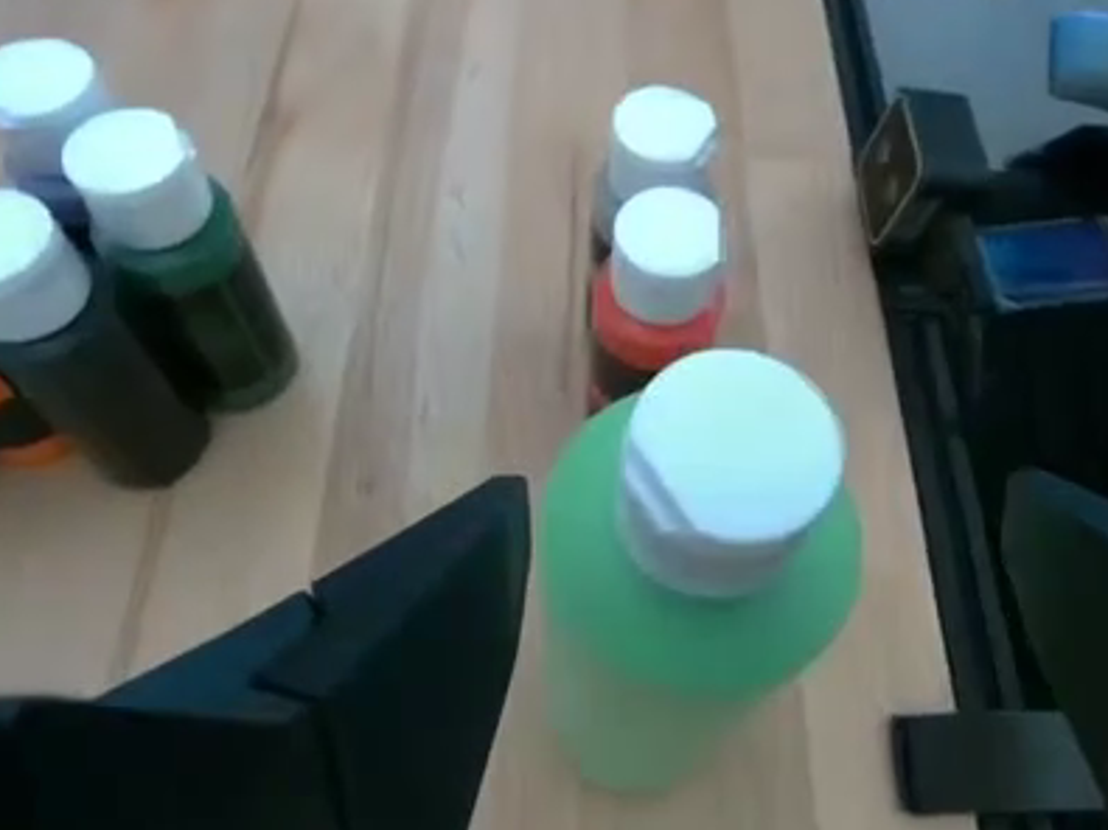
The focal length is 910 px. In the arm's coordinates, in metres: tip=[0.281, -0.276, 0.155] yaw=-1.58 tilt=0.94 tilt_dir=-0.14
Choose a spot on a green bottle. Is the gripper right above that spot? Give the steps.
Green bottle: at (705, 534)
Spot straight below the gripper: (761, 504)
Offset right in the picture ~ -0.006 m
Offset up in the picture ~ -0.004 m
Picture right, in the arm's axes = (cos(yaw), sin(yaw)) = (cos(-1.58), sin(-1.58)) = (-0.009, -1.000)
Picture up, in the arm's axes = (-sin(yaw), cos(yaw)) = (1.000, -0.009)
Move = offset right * picture right + offset up * picture up = -0.006 * (-0.009, -1.000) + (-0.004) * (1.000, -0.009) = (-0.004, 0.006) m
Target = tip + move = (0.281, -0.276) + (-0.004, 0.006) = (0.277, -0.270) m
Length of the move = sqrt((-0.004)**2 + 0.006**2) = 0.007 m
Lined up (within 0.02 m)? 0.007 < 0.02, so yes
